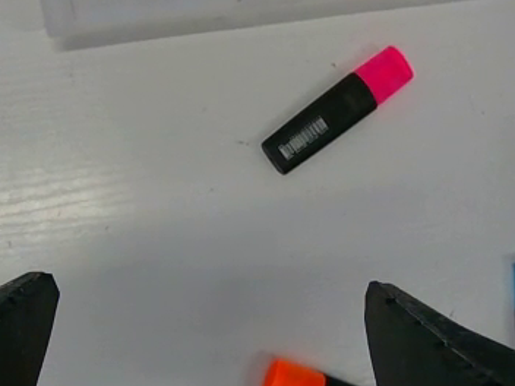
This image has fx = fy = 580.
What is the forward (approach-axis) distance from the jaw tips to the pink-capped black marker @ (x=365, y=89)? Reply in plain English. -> About 7.9 in.
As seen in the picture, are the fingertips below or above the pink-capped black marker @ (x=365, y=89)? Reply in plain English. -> In the picture, the fingertips are below the pink-capped black marker @ (x=365, y=89).
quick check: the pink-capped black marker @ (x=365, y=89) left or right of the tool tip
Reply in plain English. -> Right, judging by the image.
